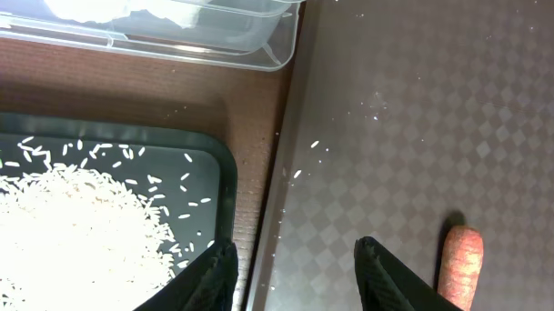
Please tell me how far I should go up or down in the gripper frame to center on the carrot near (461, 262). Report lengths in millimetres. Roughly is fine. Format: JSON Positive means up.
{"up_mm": -100}
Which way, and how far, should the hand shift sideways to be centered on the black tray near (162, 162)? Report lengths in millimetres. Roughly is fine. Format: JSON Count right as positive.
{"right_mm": -85}
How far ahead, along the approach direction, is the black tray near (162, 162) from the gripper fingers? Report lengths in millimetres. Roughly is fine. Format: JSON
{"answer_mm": 98}
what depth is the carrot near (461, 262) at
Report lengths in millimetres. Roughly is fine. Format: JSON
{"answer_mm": 217}
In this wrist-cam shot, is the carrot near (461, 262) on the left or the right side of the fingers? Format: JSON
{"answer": "right"}
